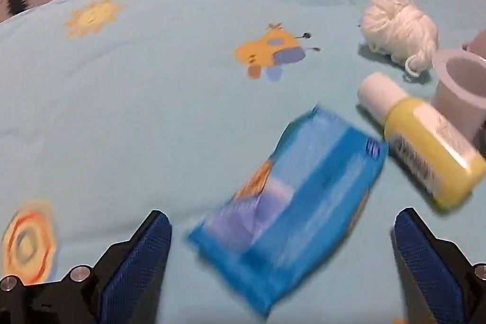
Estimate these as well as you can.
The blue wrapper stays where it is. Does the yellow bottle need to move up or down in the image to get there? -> down
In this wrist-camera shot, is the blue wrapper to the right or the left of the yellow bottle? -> left
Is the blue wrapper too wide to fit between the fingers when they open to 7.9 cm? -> no
